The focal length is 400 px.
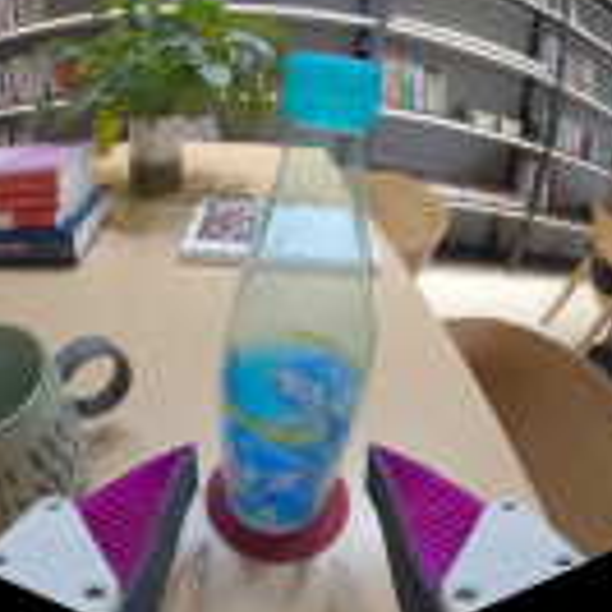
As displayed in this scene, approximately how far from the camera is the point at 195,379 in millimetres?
302

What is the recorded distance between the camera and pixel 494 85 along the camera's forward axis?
1873 millimetres

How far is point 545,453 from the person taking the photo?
414 millimetres

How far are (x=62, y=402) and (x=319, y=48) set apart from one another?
205.5 cm

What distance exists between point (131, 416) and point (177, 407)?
0.035 meters

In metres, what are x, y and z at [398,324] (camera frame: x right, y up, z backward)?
(0.092, -0.019, -0.396)

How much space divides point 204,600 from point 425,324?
0.322m

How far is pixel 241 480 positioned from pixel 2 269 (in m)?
0.417

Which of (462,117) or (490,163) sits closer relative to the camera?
(462,117)

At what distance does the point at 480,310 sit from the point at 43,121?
2535 mm

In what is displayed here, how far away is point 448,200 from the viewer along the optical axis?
1.934 m

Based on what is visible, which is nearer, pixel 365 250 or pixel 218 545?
pixel 365 250

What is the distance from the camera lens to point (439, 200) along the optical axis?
0.800 m

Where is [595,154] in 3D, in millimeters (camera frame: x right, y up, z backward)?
(1907, 950, -1937)

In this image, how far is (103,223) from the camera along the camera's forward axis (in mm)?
497

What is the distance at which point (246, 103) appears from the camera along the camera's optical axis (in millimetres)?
569

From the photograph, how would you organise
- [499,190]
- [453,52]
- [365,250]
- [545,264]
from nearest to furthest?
[365,250] < [453,52] < [499,190] < [545,264]

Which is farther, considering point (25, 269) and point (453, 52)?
point (453, 52)

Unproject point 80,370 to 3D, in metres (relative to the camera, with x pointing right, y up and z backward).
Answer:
(-0.182, -0.054, -0.289)

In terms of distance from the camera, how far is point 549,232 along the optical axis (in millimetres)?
2474

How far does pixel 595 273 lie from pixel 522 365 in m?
1.296

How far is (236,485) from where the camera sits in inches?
7.27

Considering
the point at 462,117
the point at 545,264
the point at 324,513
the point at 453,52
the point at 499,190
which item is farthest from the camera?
the point at 545,264
